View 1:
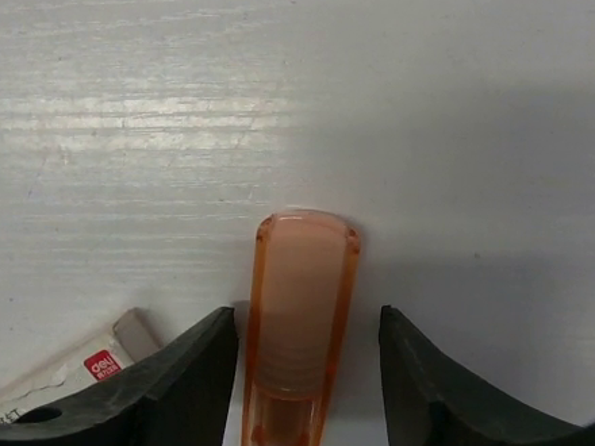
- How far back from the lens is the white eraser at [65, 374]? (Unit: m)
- 0.14 meters
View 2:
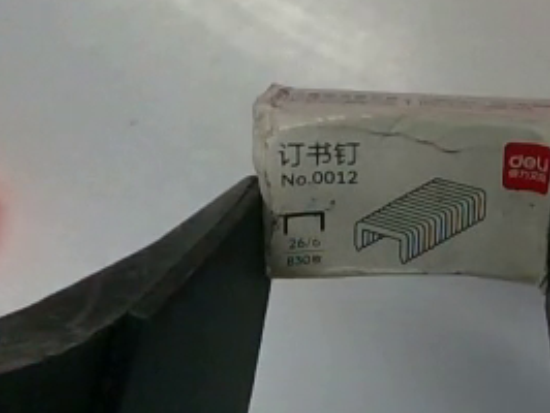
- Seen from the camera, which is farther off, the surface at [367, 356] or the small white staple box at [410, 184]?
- the surface at [367, 356]
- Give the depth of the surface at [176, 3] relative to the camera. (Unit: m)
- 0.26 meters
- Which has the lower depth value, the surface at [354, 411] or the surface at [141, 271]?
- the surface at [141, 271]
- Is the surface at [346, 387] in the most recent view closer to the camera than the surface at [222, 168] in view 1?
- nope
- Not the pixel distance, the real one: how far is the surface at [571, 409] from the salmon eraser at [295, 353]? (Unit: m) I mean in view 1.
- 0.08 meters
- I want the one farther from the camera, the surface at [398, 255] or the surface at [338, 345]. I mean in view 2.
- the surface at [338, 345]
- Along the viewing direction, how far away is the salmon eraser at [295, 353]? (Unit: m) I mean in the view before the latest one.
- 0.14 meters
